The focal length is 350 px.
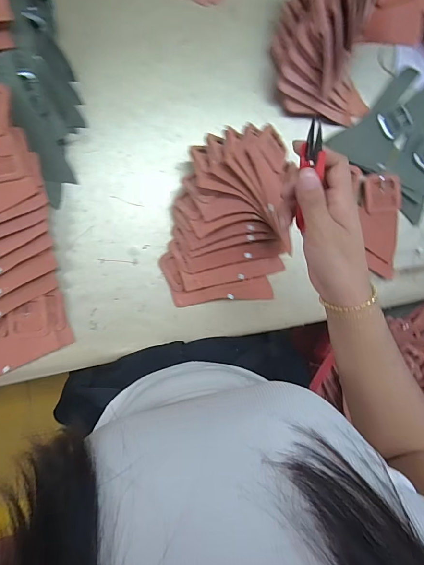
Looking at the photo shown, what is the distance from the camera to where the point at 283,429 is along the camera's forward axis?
0.792 ft

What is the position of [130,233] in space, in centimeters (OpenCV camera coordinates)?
(-10.7, -6.5, 44.6)

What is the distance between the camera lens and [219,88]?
451 mm

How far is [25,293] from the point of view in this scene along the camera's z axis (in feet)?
1.335

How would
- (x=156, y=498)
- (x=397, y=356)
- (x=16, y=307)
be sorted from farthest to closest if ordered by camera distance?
1. (x=16, y=307)
2. (x=397, y=356)
3. (x=156, y=498)

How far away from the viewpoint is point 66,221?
16.78 inches

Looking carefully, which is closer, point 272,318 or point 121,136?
point 121,136

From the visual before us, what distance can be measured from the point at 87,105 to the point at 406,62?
0.439 metres

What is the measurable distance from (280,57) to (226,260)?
0.866ft

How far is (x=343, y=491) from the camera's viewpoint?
0.205 m

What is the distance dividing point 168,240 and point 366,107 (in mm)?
332

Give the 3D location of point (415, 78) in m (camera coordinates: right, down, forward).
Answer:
(0.284, -0.287, 0.488)

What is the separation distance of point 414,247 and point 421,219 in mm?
41

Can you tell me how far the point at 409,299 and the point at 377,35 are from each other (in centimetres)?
34.8

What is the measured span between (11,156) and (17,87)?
7.1 centimetres

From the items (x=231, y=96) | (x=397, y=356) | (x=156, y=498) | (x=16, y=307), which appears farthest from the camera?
(x=231, y=96)

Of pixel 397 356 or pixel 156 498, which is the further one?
pixel 397 356

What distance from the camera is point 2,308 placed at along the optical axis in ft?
1.302

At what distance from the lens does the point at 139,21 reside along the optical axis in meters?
0.427

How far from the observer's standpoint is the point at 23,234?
1.283ft

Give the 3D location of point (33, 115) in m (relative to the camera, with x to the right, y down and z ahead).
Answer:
(-0.199, -0.187, 0.369)

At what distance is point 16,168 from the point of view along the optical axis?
0.370m
